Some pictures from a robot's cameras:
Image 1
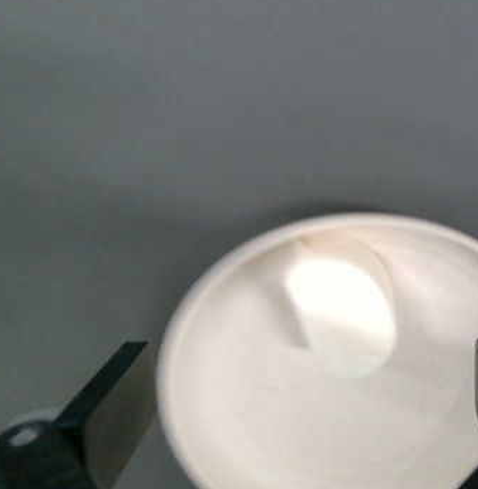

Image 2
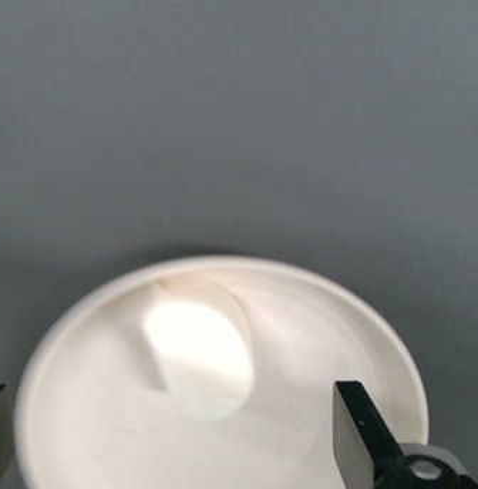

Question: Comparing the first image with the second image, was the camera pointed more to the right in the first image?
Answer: no

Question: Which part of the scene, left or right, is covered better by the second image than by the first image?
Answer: right

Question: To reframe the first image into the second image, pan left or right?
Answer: right

